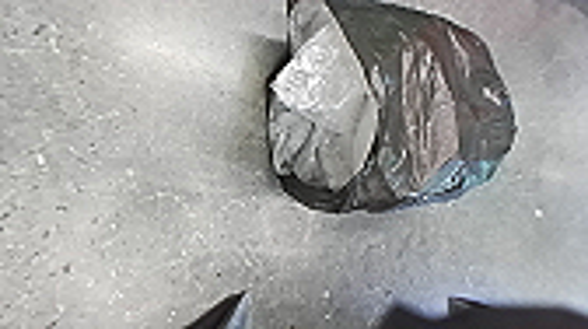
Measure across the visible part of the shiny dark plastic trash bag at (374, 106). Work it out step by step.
Actual span ≈ 33.4 cm
Opposite edges: (271, 106), (509, 106)
Span in pixels = 509 - 271 = 238 px
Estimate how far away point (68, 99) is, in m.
0.400
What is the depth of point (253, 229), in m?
0.493
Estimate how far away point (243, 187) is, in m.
0.489
